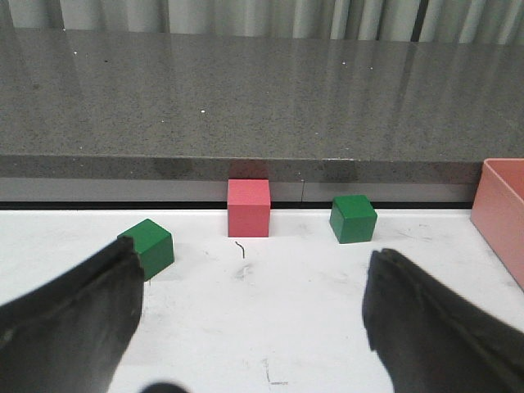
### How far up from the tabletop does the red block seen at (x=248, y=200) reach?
6.1 centimeters

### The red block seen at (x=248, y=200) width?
5.7 centimeters

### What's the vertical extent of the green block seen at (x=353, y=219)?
4.9 centimeters

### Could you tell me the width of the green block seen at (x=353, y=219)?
6.7 centimeters

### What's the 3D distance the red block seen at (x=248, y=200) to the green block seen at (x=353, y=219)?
14.6 centimeters

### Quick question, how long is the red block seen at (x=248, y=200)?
8.3 centimeters

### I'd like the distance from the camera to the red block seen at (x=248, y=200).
55.2 centimeters

